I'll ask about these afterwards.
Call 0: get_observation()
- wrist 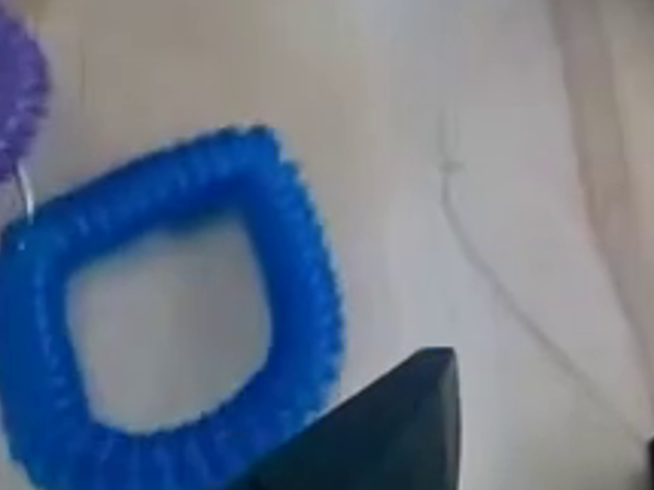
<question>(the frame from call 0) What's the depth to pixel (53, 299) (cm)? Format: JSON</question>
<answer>{"value_cm": 15}</answer>
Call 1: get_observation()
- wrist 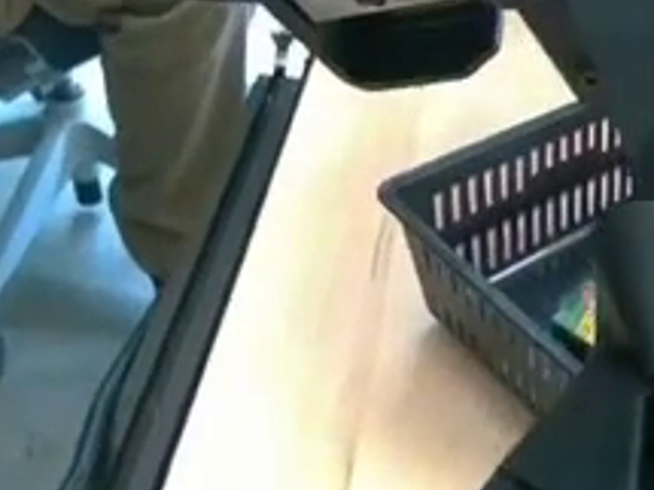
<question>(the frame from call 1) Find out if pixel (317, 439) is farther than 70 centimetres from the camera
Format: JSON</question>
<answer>{"value": false}</answer>
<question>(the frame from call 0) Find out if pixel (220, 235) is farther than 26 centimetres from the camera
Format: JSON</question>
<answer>{"value": false}</answer>
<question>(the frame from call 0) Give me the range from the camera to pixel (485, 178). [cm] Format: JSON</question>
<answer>{"value_cm": 16}</answer>
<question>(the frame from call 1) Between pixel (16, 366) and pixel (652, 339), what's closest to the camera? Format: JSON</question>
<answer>{"value": "pixel (652, 339)"}</answer>
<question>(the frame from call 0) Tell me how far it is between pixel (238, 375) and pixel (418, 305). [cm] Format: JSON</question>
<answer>{"value_cm": 3}</answer>
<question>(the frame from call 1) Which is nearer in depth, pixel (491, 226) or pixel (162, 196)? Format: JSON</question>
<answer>{"value": "pixel (491, 226)"}</answer>
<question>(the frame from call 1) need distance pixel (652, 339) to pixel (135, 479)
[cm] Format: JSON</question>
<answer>{"value_cm": 23}</answer>
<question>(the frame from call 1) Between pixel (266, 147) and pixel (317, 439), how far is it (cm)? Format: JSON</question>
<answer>{"value_cm": 15}</answer>
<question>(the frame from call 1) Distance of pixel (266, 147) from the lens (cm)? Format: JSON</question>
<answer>{"value_cm": 42}</answer>
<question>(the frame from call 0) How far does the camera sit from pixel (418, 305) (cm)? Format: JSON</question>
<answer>{"value_cm": 15}</answer>
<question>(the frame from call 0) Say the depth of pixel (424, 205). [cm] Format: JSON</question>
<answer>{"value_cm": 16}</answer>
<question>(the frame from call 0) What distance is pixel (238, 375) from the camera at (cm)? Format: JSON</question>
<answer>{"value_cm": 15}</answer>
